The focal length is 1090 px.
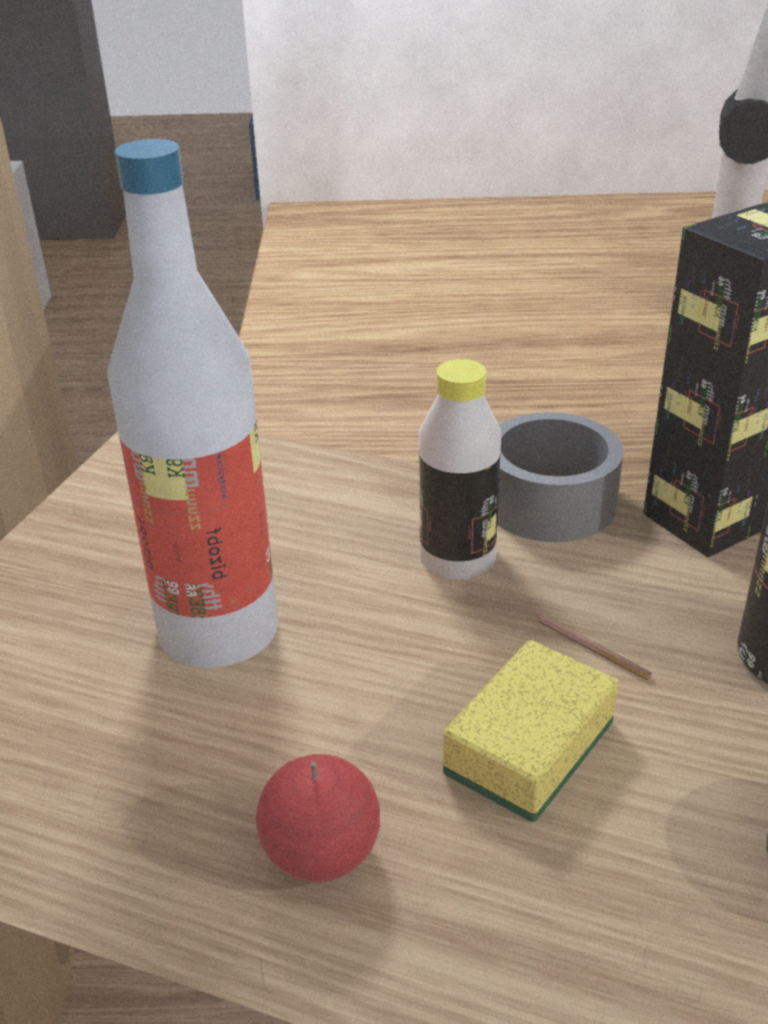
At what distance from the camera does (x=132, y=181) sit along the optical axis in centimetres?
51.4

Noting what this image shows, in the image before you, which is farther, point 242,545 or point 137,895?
point 242,545

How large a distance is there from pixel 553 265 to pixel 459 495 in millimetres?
541

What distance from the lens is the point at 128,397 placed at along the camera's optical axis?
1.844 feet

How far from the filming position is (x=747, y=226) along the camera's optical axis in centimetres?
65.4

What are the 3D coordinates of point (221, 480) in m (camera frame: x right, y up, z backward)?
(-0.088, 0.017, -0.591)

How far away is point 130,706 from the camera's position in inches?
25.11

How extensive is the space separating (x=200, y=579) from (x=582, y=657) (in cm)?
23.4

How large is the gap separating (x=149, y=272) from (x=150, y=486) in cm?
11.7

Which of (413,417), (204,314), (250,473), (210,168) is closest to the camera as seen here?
(204,314)

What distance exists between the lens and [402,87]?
4.095 ft

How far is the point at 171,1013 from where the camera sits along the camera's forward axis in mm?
1429

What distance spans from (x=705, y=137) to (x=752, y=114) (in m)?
0.386

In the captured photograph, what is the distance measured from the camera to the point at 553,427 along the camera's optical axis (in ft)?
2.632

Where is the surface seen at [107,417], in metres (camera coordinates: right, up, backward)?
(-0.682, 0.233, -2.694)

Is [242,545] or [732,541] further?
[732,541]

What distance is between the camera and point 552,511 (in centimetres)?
74.2

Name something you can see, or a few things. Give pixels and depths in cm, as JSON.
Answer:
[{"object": "bottle", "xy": [188, 432], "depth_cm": 56.7}]
